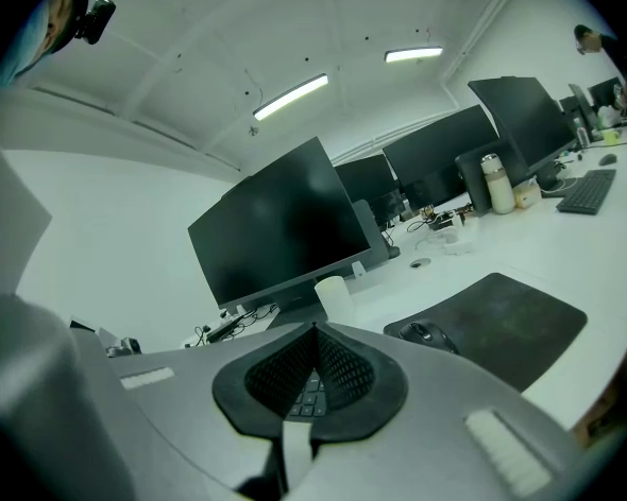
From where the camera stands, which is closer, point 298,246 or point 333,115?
point 298,246

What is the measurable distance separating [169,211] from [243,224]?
6.831 feet

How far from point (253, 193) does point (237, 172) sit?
3819 mm

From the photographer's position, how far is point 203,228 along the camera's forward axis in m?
0.468

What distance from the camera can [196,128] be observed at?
6.821 feet

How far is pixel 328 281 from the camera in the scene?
0.356 metres

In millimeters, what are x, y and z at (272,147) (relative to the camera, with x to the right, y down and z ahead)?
(-943, -2378, 3223)

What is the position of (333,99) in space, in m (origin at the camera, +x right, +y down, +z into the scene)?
(0.399, -3.049, 2.469)

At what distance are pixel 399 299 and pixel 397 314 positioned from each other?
0.175 ft

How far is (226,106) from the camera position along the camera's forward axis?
6.427ft

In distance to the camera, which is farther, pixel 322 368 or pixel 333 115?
pixel 333 115

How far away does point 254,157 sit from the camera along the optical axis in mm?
3371

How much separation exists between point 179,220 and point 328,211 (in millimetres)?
2267

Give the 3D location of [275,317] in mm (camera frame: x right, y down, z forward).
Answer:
(-126, 227, 510)

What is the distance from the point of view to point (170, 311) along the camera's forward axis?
129.4cm

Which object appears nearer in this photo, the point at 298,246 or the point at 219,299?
the point at 298,246

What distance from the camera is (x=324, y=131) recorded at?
2919 millimetres

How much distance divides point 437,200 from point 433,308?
0.683 metres

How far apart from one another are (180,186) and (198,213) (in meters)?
0.520

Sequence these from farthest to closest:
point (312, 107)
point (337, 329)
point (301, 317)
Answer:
point (312, 107), point (301, 317), point (337, 329)

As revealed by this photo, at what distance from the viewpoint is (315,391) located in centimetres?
18.4

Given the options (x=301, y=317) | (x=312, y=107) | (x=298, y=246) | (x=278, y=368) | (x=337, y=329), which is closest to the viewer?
(x=278, y=368)

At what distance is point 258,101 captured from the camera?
6.901 feet
